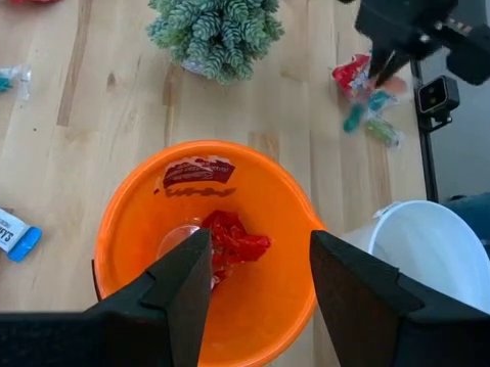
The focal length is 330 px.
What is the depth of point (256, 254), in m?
0.328
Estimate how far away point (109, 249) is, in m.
0.220
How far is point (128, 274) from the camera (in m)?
0.253
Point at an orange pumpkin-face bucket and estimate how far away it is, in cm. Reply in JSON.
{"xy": [203, 177], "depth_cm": 29.4}
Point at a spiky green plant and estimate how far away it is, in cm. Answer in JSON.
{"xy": [219, 33], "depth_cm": 32.5}
